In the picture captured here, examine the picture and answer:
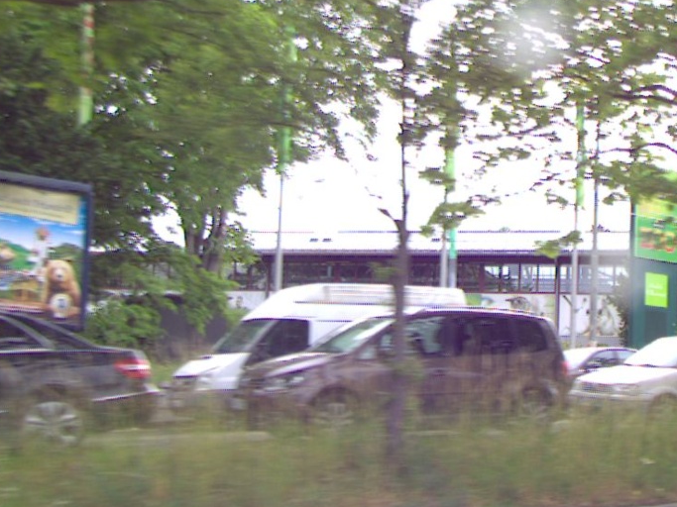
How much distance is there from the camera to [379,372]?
36.5ft

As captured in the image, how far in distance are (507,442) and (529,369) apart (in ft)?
3.01

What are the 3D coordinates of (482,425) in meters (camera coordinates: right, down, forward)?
(1.53, 1.75, 10.13)

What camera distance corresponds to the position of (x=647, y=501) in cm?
931

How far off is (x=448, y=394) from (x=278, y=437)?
2.57m

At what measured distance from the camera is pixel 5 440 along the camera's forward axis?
855cm

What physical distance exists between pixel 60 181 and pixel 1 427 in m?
11.6

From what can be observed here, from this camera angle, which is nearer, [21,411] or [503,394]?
[21,411]

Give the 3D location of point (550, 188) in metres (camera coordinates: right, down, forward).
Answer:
(2.83, -0.83, 12.87)

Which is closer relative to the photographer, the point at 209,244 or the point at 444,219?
the point at 444,219

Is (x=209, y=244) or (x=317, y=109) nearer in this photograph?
(x=317, y=109)

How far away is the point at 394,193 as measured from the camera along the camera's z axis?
9849 millimetres

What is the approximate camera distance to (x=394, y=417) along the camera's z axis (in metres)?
9.53

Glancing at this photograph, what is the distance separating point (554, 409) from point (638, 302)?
21.1 meters

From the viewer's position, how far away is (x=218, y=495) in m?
8.34

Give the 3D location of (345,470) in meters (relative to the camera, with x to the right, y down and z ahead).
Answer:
(0.08, 2.00, 9.25)

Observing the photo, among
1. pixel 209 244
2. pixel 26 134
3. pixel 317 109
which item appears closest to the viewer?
pixel 317 109

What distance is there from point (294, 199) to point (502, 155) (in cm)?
498

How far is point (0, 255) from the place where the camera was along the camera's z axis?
776 inches

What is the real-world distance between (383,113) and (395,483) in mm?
3577

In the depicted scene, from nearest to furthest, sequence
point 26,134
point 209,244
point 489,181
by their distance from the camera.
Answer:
point 489,181
point 26,134
point 209,244

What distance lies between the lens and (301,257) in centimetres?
7555

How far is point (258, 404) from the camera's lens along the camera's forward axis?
9.46 m
